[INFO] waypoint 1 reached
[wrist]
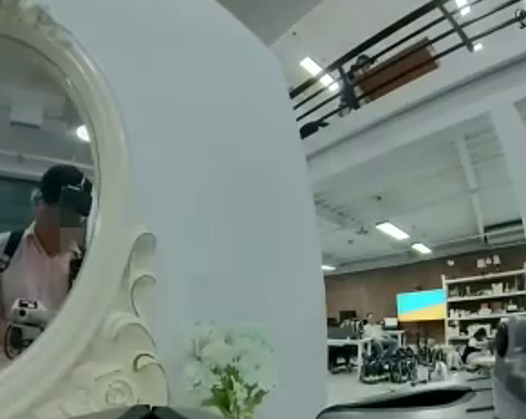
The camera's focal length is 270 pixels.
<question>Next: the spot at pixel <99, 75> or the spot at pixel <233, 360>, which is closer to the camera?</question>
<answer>the spot at pixel <233, 360></answer>
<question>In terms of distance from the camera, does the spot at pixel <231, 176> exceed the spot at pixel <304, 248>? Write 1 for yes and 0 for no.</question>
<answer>0</answer>
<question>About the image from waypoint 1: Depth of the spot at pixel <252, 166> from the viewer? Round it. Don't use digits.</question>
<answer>twenty-five inches</answer>
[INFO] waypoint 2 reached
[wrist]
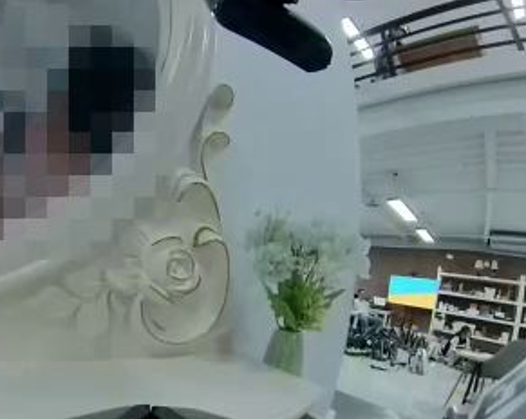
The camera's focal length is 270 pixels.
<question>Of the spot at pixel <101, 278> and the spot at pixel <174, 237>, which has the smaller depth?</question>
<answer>the spot at pixel <101, 278></answer>
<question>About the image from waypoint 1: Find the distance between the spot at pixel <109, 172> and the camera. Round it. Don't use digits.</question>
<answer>fourteen inches</answer>
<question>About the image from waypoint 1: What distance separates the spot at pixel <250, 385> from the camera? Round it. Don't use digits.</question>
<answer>twelve inches</answer>
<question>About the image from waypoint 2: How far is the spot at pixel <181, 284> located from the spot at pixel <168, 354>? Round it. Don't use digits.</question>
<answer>three inches</answer>
